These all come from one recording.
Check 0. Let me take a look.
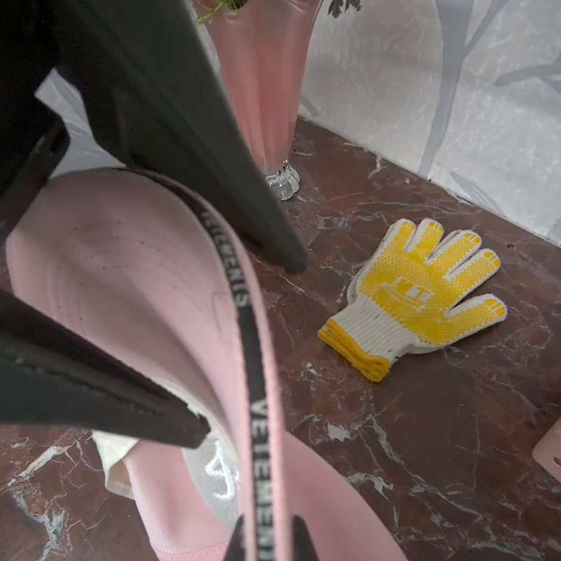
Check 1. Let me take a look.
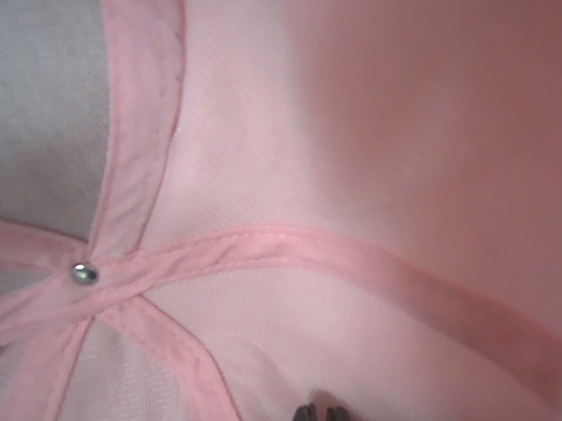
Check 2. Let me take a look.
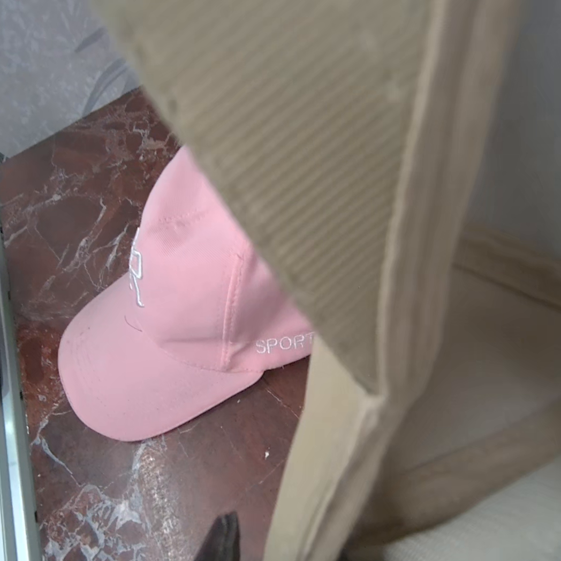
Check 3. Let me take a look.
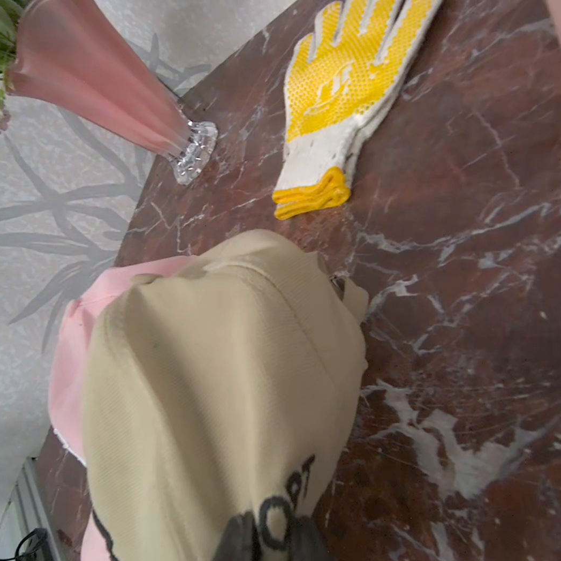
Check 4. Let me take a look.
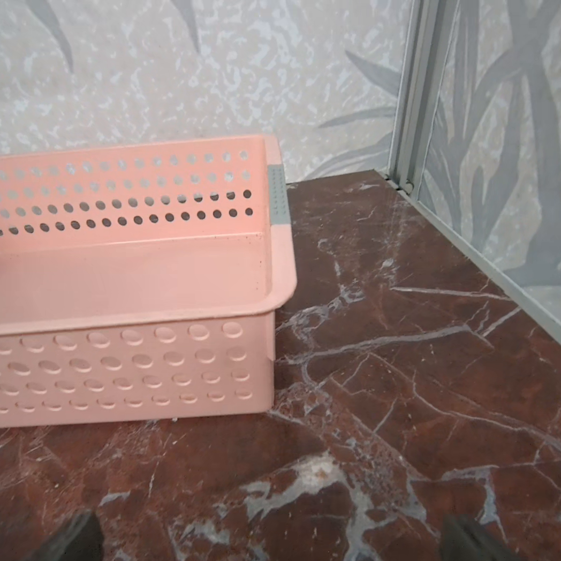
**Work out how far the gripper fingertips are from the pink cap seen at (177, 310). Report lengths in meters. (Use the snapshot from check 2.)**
0.165 m

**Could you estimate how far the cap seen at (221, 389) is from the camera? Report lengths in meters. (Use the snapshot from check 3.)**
0.105 m

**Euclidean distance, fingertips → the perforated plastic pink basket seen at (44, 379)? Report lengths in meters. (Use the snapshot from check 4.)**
0.142 m

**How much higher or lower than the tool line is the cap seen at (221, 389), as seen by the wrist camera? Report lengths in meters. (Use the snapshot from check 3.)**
up 0.025 m

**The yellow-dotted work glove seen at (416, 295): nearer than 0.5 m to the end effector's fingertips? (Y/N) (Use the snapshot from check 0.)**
Y

